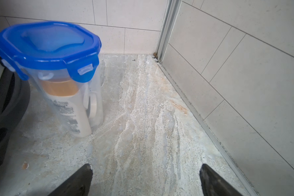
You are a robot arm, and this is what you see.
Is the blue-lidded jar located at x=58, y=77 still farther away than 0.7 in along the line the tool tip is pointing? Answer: yes
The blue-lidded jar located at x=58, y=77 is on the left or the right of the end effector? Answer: left
